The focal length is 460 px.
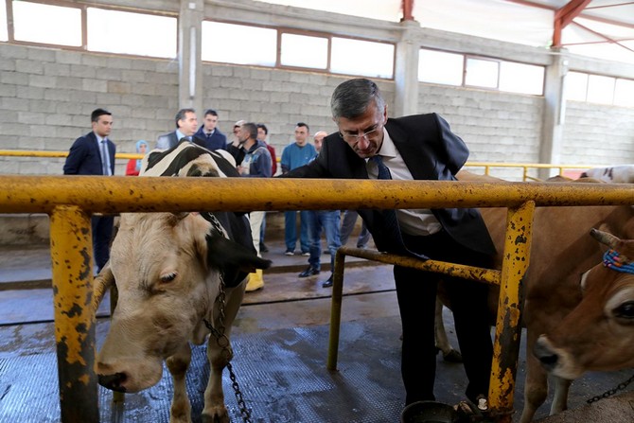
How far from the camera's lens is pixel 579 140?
47.2ft

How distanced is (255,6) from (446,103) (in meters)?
5.66

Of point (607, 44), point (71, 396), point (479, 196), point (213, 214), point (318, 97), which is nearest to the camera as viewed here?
point (71, 396)

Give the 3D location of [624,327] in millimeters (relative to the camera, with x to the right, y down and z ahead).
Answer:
(1100, 417, 1638)

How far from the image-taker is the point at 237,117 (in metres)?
10.1

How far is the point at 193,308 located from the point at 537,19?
14.3m

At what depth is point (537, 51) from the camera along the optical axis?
13234 mm

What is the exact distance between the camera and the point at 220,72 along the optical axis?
32.1 ft

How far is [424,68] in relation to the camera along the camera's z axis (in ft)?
39.7

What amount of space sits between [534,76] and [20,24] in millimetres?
13138

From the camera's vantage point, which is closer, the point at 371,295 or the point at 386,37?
the point at 371,295

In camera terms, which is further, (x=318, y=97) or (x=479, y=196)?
(x=318, y=97)

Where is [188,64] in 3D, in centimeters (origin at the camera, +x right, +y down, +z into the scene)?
(-259, -296, 923)

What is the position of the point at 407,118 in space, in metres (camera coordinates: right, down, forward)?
(0.42, -0.44, 2.15)

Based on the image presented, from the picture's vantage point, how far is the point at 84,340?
0.91 m

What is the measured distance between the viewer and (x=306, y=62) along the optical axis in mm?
10727

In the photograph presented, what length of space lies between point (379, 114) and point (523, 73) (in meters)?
13.6

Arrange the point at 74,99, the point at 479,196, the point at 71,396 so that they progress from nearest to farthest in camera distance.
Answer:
the point at 71,396
the point at 479,196
the point at 74,99

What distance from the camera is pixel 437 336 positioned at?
343 cm

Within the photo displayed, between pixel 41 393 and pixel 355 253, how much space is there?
1943 millimetres

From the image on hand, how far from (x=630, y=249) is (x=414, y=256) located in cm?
78

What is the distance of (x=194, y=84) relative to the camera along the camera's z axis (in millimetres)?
9305

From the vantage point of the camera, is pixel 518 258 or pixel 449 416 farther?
pixel 449 416
